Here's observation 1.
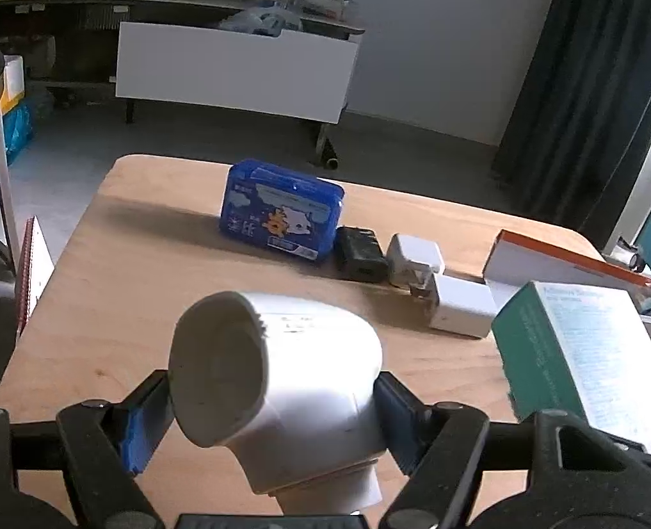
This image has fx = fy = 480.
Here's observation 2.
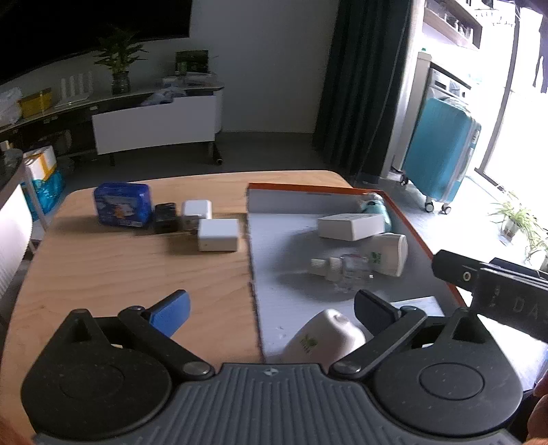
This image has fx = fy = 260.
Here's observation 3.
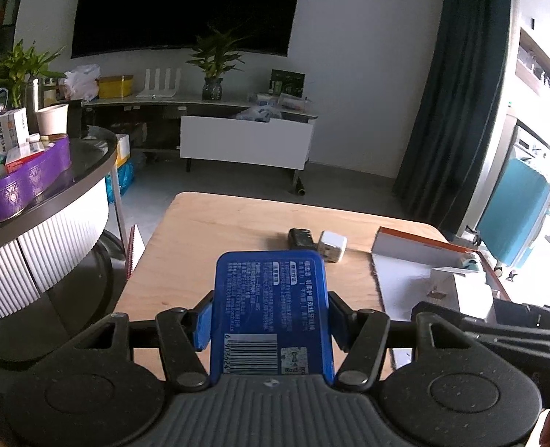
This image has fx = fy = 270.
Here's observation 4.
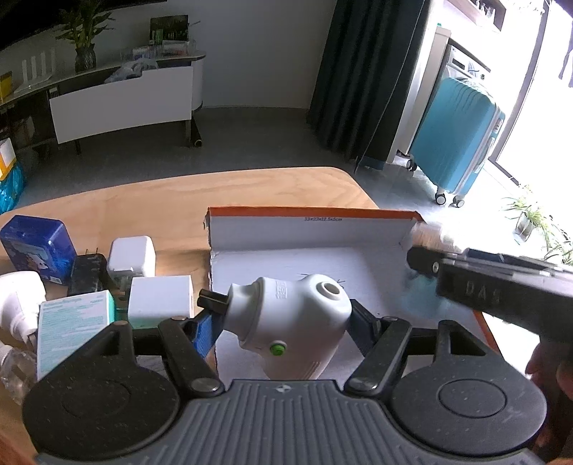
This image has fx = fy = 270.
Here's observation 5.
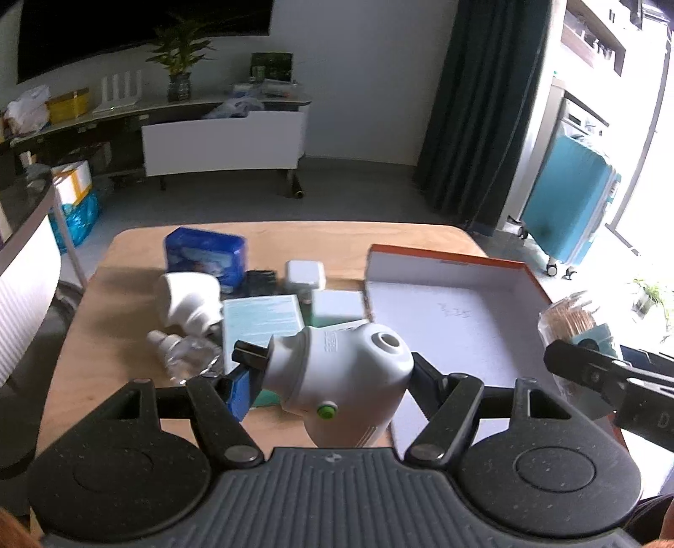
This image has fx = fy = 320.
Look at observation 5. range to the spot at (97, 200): 95 centimetres
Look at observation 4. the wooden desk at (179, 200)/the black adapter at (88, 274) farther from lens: the wooden desk
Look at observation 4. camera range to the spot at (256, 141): 111 centimetres
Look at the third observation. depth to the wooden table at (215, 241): 37 centimetres
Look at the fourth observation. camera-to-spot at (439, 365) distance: 6 centimetres
